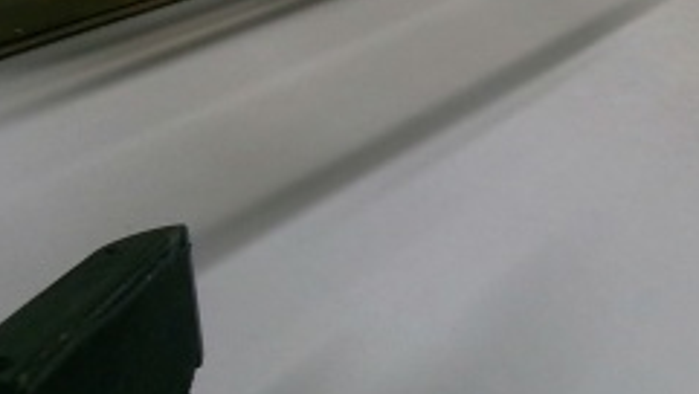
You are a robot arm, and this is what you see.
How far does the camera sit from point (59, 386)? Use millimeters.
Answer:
65 millimeters
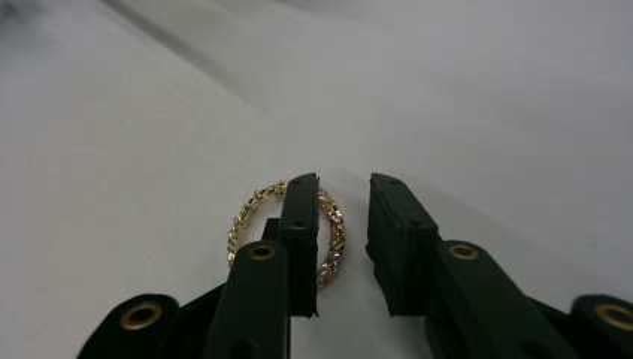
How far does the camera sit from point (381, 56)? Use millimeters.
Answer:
161 millimeters
